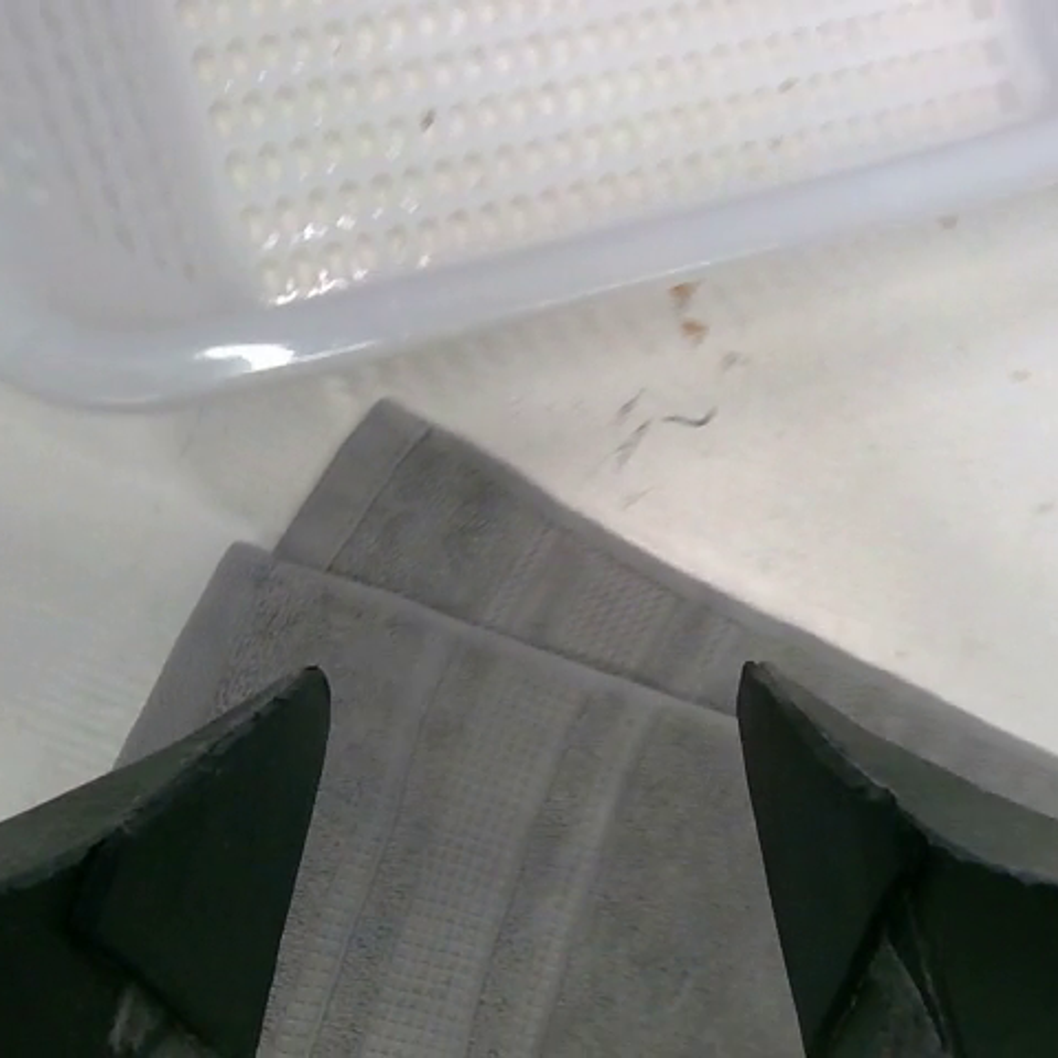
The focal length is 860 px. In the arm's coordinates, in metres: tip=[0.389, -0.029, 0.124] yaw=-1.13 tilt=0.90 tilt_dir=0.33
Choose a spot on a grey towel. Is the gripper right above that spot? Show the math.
Grey towel: at (532, 880)
Spot straight below the gripper: (496, 636)
Gap right in the image ≈ 0.011 m
Gap up in the image ≈ -0.070 m
Image right, in the arm's axes = (cos(yaw), sin(yaw)) = (cos(-1.13), sin(-1.13)) = (0.427, -0.904)
Image up, in the arm's axes = (-sin(yaw), cos(yaw)) = (0.904, 0.427)
Move = gap right × image right + gap up × image up = 0.011 × (0.427, -0.904) + (-0.070) × (0.904, 0.427) = (-0.059, -0.040) m
New position = tip + move = (0.389, -0.029) + (-0.059, -0.040) = (0.330, -0.069) m
Length of the move = √((-0.059)² + (-0.040)²) = 0.071 m
Lined up (within 0.02 m)? 0.071 ≥ 0.02, so no
